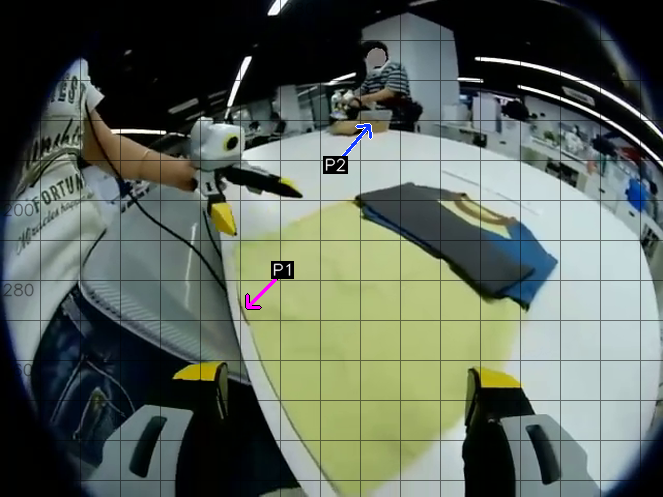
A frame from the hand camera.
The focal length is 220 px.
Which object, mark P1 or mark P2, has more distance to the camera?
mark P2

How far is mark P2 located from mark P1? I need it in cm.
135.6

